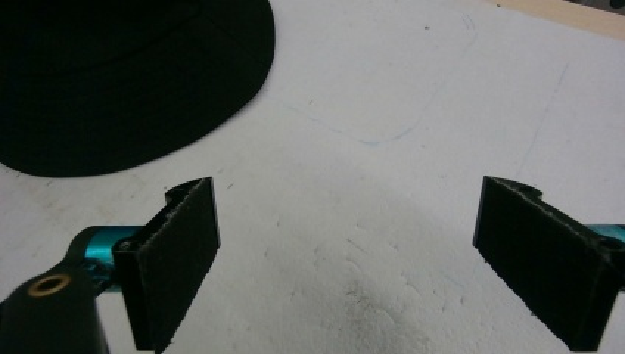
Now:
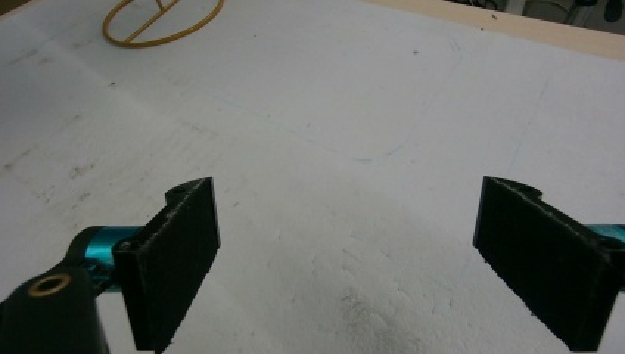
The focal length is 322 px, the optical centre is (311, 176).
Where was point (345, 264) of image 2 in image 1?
[350, 256]
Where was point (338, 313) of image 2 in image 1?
[342, 308]
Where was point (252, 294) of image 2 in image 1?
[249, 285]
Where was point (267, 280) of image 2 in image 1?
[265, 271]
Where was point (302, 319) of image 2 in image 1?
[303, 314]
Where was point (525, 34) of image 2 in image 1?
[543, 14]
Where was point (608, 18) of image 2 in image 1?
[613, 5]
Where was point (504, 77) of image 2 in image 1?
[521, 59]
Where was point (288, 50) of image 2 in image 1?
[288, 19]
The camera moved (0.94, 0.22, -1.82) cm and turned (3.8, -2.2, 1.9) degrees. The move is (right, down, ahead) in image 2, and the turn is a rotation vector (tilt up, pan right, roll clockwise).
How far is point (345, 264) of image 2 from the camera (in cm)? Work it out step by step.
In image 1: (350, 256)
Lens distortion: small
With the camera's turn undone = (350, 256) rotated by (-3.8, 2.2, -1.9) degrees = (367, 278)
Parallax in x = 367 - 345 = 22 px
Pixels from centre = 367 - 311 = 56 px
Depth = (focal length * move right - pixels from centre * move ahead) / parallax = (322 * 0.94 - 56 * (-1.82)) / 22 = (302.68 - (-101.92)) / 22 = 404.6 / 22 = 18.4 cm
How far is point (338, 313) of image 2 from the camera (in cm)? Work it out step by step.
In image 1: (342, 308)
Lens distortion: small
With the camera's turn undone = (342, 308) rotated by (-3.8, 2.2, -1.9) degrees = (361, 333)
Parallax in x = 361 - 338 = 23 px
Pixels from centre = 361 - 311 = 50 px
Depth = (focal length * move right - pixels from centre * move ahead) / parallax = (322 * 0.94 - 50 * (-1.82)) / 23 = (302.68 - (-91)) / 23 = 393.68 / 23 = 17.1 cm
